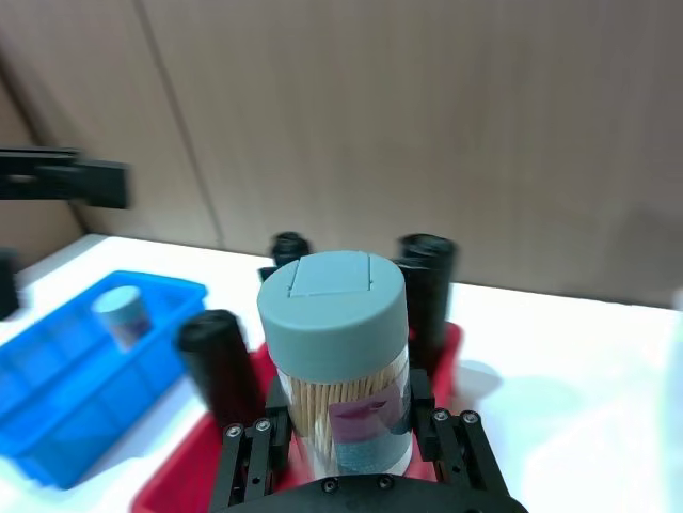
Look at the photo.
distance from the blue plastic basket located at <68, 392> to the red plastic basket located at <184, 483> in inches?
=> roughly 10.7 in
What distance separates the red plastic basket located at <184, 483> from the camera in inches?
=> roughly 12.2 in
